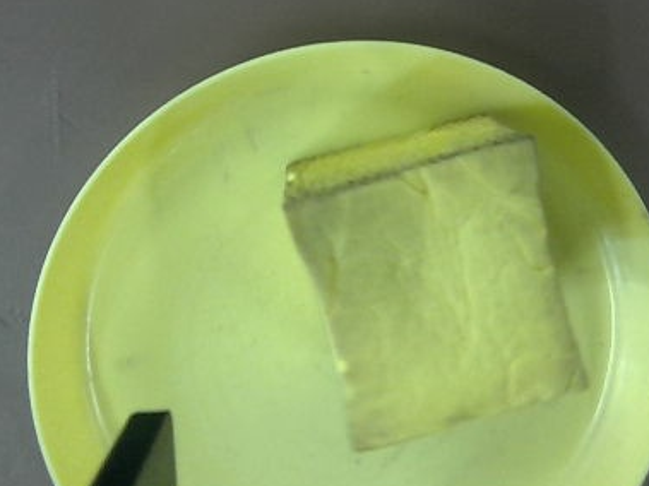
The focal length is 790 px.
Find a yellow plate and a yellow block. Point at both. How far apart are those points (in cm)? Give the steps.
Yellow plate: at (158, 283), depth ≈ 23.3 cm
Yellow block: at (432, 300), depth ≈ 20.3 cm
Difference across the image ≈ 7.8 cm
Depth difference = 23.3 - 20.3 = 3.0 cm
Total distance = sqrt(difference across the image^2 + depth difference^2) = sqrt(7.8^2 + 3.0^2) = 8.4 cm
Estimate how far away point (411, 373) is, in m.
0.21
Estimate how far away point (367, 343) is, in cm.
20.4
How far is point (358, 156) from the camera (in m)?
0.22
